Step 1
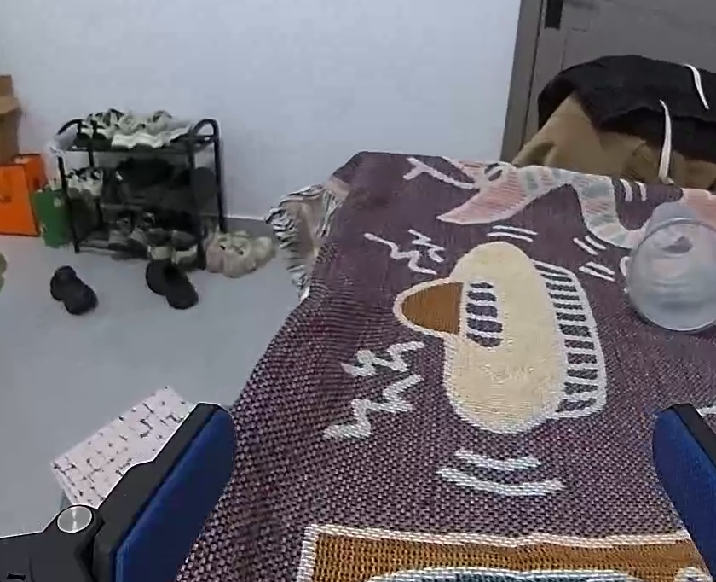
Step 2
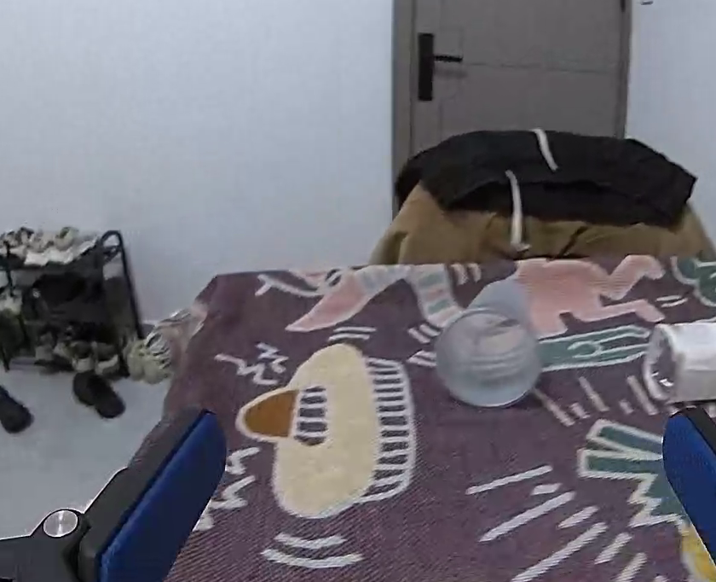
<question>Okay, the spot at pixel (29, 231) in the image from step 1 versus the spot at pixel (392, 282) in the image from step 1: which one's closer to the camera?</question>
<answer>the spot at pixel (392, 282) in the image from step 1</answer>
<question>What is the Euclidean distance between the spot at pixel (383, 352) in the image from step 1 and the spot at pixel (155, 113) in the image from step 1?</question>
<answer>169.8 centimetres</answer>
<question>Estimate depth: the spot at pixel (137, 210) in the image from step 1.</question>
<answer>182.3 centimetres</answer>
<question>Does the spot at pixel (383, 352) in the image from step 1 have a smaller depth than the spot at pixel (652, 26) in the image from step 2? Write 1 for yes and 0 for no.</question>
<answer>1</answer>
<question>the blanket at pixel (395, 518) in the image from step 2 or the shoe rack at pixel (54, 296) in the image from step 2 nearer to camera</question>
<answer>the blanket</answer>
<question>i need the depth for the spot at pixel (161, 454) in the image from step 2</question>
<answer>9.2 centimetres</answer>
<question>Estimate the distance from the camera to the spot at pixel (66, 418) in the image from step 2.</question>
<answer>158.3 centimetres</answer>
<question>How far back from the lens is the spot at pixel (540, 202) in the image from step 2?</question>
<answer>79.5 centimetres</answer>
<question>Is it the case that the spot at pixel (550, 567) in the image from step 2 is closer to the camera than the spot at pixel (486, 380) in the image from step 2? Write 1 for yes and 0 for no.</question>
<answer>1</answer>
